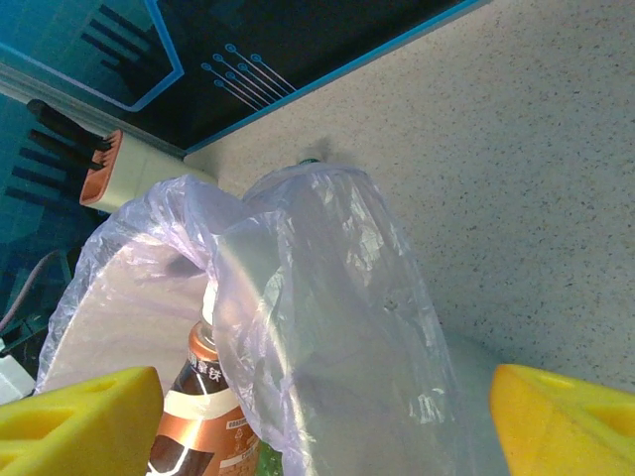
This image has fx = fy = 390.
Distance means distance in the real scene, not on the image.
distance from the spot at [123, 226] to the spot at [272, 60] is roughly 55 cm
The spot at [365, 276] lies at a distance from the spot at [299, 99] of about 61 cm.
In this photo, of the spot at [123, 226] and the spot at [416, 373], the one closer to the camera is the spot at [416, 373].
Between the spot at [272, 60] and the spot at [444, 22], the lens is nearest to the spot at [444, 22].
